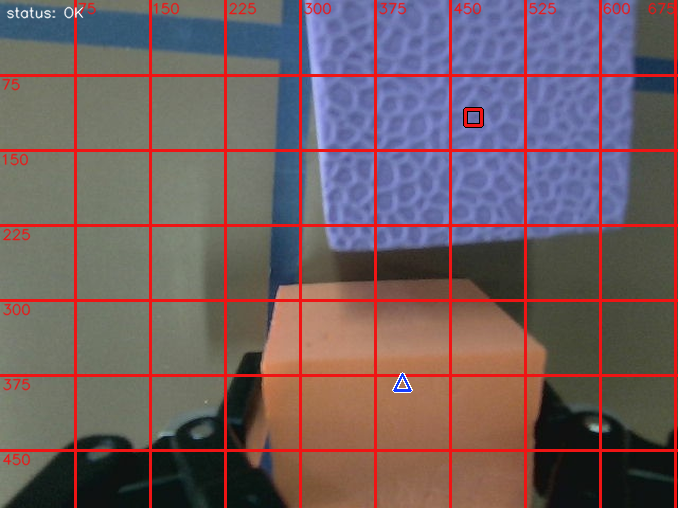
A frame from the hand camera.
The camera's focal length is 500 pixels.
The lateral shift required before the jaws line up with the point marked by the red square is 1.3 cm to the right.
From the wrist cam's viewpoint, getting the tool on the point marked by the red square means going up.
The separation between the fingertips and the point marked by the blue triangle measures 4.9 cm.
